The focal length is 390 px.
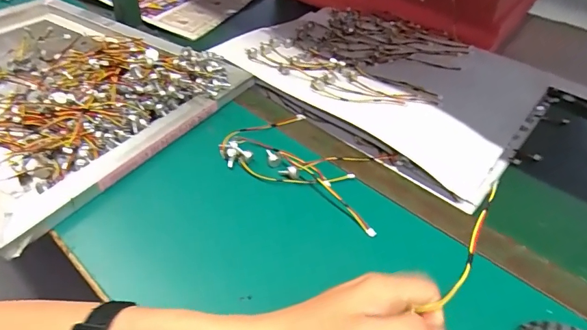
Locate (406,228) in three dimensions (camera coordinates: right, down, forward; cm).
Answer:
(13.7, 7.7, 47.2)

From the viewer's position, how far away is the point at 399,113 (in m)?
0.581

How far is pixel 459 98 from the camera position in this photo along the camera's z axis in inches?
24.51

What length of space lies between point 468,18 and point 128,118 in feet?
2.180

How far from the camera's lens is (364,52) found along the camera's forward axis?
0.706m

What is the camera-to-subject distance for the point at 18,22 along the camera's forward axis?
737 millimetres

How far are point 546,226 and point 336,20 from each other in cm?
54.7

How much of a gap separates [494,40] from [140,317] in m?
0.767

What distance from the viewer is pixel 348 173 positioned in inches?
19.69

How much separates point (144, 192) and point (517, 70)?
2.113ft

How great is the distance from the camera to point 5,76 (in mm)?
613

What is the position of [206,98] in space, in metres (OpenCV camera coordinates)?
(-0.128, -0.099, 0.573)

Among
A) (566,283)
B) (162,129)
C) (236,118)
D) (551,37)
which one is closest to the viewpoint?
(566,283)

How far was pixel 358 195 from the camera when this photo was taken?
1.614 ft

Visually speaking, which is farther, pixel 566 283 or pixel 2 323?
pixel 566 283

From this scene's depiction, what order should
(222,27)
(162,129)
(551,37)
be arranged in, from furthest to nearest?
(551,37), (222,27), (162,129)

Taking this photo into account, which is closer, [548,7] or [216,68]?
[216,68]

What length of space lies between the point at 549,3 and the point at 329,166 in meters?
1.726

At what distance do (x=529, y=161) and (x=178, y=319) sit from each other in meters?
0.545

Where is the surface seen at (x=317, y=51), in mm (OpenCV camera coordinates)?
(42, -202, 687)

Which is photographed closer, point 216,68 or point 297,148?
point 297,148

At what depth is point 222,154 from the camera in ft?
1.658

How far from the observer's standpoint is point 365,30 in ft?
2.533
